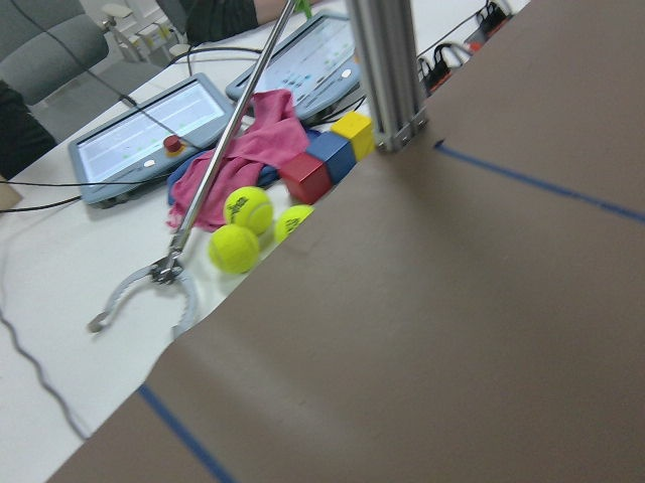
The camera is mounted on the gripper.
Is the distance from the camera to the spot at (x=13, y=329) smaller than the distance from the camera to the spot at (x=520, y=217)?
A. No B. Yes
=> A
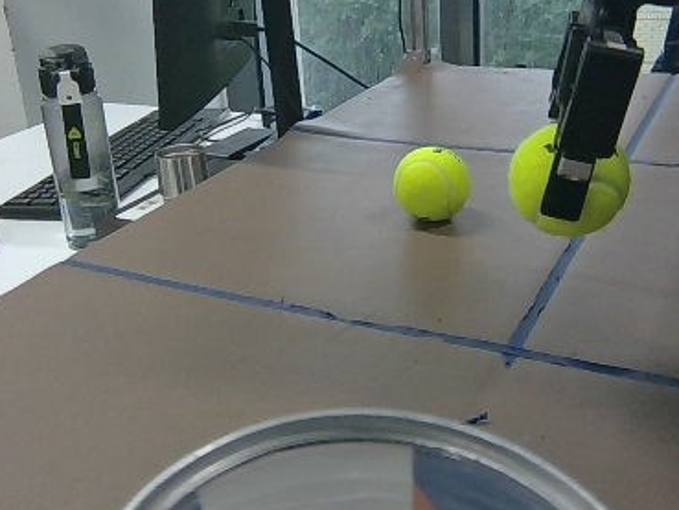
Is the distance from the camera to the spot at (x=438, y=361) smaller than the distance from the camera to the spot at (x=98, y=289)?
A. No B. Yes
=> B
